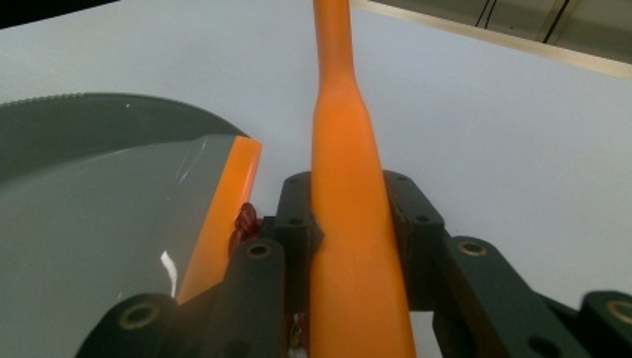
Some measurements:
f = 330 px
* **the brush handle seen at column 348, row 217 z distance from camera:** 3 in
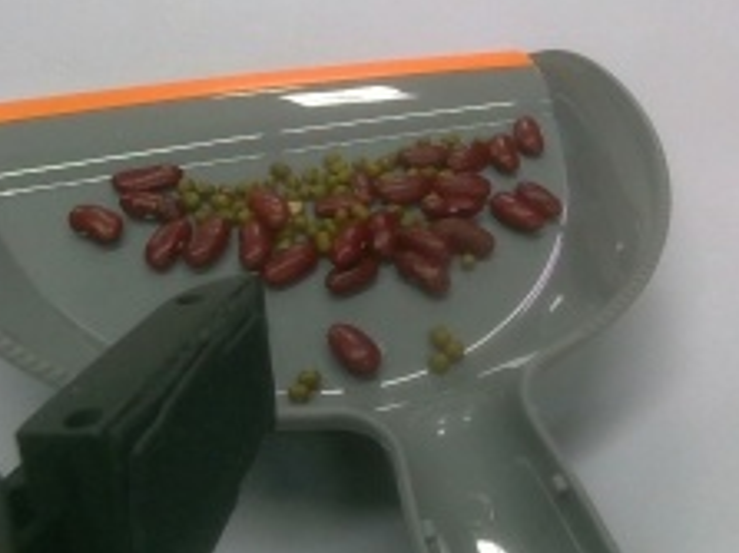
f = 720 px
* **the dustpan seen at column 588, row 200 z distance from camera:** 8 in
